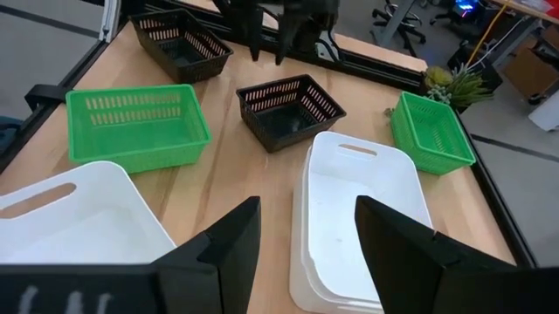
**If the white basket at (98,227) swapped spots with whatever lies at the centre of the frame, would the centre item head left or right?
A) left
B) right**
A) left

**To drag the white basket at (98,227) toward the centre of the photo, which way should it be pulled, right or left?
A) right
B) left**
A) right

